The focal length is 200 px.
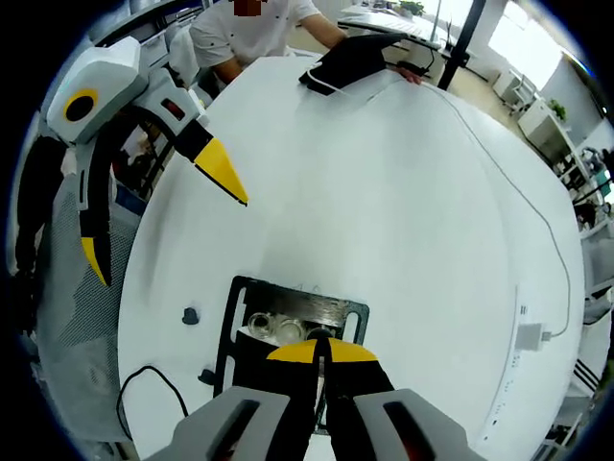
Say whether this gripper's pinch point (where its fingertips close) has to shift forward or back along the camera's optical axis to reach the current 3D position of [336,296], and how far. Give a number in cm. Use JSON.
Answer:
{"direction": "forward", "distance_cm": 6.7}

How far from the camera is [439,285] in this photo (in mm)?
196

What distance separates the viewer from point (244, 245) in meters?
0.205

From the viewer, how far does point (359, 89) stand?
0.291 meters

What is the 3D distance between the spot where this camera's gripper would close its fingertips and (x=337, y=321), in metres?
0.022

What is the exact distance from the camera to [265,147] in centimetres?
24.3

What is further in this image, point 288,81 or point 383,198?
point 288,81

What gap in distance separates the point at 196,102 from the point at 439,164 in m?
0.303

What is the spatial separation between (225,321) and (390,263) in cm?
17.9

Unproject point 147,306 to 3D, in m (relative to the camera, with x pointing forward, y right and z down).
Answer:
(0.180, -0.211, 0.080)

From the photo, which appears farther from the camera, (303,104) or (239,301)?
(303,104)

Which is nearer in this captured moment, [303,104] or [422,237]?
[422,237]

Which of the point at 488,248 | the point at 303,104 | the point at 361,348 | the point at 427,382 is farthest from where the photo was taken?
the point at 303,104

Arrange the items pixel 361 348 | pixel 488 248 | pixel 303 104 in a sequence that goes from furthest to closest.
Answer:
1. pixel 303 104
2. pixel 488 248
3. pixel 361 348

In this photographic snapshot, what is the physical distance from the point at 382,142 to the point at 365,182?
0.080 meters

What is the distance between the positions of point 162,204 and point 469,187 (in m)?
0.445

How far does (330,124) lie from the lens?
0.845 ft

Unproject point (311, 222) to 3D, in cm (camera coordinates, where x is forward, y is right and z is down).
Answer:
(21.4, -0.5, -2.1)

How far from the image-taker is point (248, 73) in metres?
0.312

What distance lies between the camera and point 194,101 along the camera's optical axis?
0.295ft

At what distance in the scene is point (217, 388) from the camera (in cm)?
15.5

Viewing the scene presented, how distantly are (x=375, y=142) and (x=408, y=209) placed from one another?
0.107 meters

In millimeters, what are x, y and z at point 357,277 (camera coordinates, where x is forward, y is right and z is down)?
(198, 41, 34)

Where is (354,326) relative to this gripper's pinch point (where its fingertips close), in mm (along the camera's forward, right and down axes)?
(56, 33, 18)

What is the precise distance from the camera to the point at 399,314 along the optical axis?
187 mm

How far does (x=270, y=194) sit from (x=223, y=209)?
0.058 meters

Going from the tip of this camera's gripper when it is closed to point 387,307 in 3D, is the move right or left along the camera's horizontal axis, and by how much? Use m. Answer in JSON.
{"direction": "right", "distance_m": 0.068}
